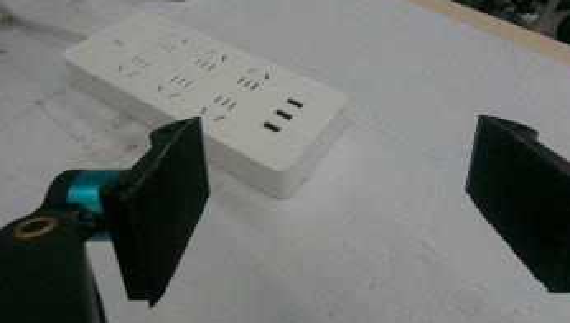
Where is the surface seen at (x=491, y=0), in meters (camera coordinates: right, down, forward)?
(0.914, -0.710, 1.505)

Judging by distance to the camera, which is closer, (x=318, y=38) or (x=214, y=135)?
(x=214, y=135)

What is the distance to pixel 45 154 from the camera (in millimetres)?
262

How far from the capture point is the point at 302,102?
9.83 inches

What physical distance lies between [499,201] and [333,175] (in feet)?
0.502

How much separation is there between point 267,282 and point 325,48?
0.765ft

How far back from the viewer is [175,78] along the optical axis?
0.269 meters

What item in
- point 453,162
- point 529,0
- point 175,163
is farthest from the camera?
point 529,0

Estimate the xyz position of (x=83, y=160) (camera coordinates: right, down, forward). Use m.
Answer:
(-0.140, -0.001, 0.258)

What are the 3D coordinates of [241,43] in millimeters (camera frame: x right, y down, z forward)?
(-42, -115, 350)

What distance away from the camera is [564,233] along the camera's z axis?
73mm

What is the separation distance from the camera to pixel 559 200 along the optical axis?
74 mm

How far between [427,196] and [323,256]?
0.083 meters

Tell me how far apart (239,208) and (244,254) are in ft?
0.105

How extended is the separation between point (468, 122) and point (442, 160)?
0.167ft

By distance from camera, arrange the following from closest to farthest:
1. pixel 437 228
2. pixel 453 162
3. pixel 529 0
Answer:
pixel 437 228
pixel 453 162
pixel 529 0

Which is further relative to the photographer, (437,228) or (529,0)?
(529,0)

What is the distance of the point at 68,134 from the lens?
274 millimetres

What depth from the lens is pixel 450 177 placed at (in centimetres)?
24.4

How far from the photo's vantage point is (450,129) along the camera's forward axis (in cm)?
27.3

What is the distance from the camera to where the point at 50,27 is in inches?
14.07

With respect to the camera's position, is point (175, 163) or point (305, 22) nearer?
point (175, 163)

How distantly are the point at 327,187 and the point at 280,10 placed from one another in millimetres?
238
